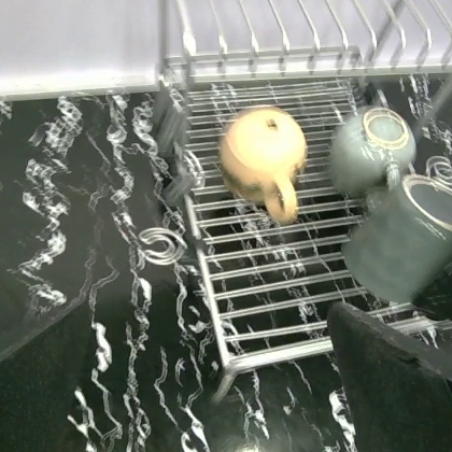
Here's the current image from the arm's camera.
(1) Scanning the photo from top to bottom, do you reach the grey-green cup seen at column 422, row 226 before the tan mug seen at column 264, row 143?
[1] yes [2] no
Solution: [2]
(2) In photo terms, if a rope tied to the grey-green cup seen at column 422, row 226 is pulled leftwards, does the grey-green cup seen at column 422, row 226 move away from the centre or toward the centre?
[1] away from the centre [2] toward the centre
Solution: [2]
(3) With image x growing to the right, if the target is the grey-green cup seen at column 422, row 226 and the gripper is at the tan mug seen at column 264, row 143, is the error (target x minus gripper x) negative or positive?
[1] positive [2] negative
Solution: [1]
